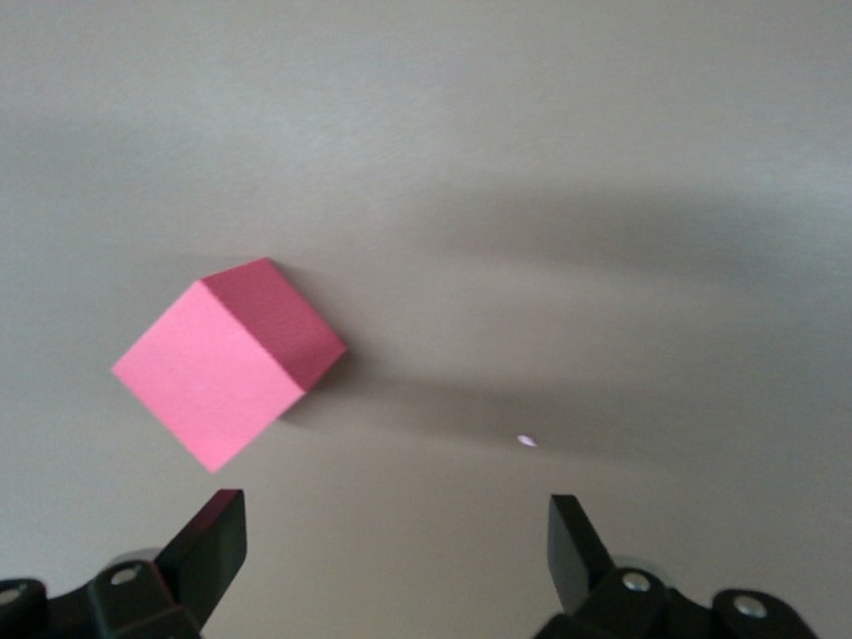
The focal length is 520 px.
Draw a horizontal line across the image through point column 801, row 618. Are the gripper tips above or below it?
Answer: Above.
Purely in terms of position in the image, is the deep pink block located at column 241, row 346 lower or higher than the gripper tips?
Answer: Higher.
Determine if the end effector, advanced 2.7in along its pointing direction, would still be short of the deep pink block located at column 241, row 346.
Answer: No.
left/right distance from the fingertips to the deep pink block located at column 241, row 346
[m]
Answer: Left by 0.062m.
